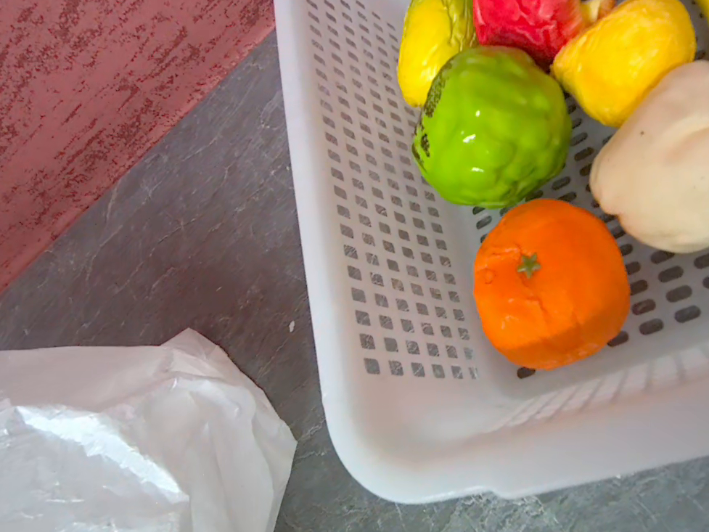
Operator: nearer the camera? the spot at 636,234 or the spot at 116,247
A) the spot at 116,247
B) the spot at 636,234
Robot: B) the spot at 636,234
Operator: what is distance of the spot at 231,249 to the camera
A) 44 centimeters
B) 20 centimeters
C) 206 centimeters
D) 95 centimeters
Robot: A) 44 centimeters
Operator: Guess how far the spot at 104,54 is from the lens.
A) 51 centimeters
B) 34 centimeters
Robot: A) 51 centimeters
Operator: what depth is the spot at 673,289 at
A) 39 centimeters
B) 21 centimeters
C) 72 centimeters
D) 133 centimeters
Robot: B) 21 centimeters
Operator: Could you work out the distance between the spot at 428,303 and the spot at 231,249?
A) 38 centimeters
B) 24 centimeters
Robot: B) 24 centimeters
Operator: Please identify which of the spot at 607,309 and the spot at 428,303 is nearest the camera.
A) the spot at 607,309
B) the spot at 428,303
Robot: A) the spot at 607,309
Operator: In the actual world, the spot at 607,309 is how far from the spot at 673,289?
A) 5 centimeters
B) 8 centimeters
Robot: A) 5 centimeters
